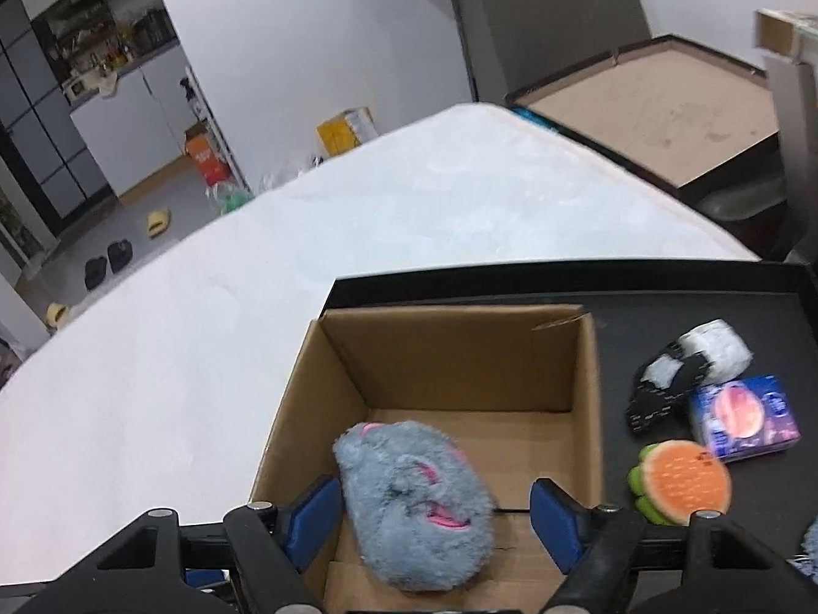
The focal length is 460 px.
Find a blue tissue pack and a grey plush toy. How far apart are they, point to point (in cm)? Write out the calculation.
Blue tissue pack: pixel (744, 417), depth ≈ 23.0 cm
Grey plush toy: pixel (420, 508), depth ≈ 20.3 cm
Gap in the image plane ≈ 19.8 cm
Depth gap = 23.0 - 20.3 = 2.7 cm
Distance = √(gap in the image plane² + depth gap²) = √(19.8² + 2.7²) = 20.0 cm
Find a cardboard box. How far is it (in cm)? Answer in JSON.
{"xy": [505, 378], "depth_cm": 25.7}
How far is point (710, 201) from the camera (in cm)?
40.0
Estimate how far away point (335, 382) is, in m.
0.262
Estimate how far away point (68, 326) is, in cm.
54.7
